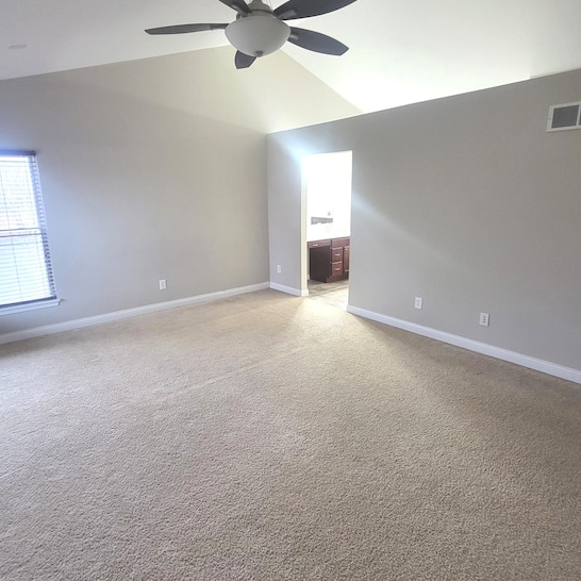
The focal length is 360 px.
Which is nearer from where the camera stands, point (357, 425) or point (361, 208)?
point (357, 425)

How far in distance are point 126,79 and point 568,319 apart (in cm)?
481

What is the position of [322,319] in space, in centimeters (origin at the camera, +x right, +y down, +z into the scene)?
(38, 33, 434)

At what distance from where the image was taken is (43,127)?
3502mm

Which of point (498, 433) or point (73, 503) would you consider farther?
point (498, 433)

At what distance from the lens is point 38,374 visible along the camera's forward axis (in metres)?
3.11

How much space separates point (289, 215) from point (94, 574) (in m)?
4.32

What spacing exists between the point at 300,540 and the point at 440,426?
1.22 m

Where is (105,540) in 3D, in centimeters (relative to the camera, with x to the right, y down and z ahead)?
(-82, 110, 164)

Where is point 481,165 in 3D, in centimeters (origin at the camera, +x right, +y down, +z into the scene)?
(164, -109, 315)

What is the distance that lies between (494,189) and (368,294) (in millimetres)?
1727

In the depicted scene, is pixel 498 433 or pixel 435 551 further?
pixel 498 433

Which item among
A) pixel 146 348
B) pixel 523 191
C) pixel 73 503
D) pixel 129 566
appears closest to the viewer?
pixel 129 566

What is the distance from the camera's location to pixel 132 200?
420cm

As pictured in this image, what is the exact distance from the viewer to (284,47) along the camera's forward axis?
15.6ft

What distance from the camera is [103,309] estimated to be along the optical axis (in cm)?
428

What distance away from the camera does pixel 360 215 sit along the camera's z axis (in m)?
4.21

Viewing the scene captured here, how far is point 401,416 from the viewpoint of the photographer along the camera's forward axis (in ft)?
8.29

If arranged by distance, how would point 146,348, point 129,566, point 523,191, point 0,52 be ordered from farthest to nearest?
point 146,348, point 523,191, point 0,52, point 129,566

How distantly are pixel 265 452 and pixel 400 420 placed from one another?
3.05 feet

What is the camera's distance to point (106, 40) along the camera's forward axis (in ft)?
8.59

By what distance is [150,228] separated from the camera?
441cm

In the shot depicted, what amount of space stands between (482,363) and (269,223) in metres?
3.41
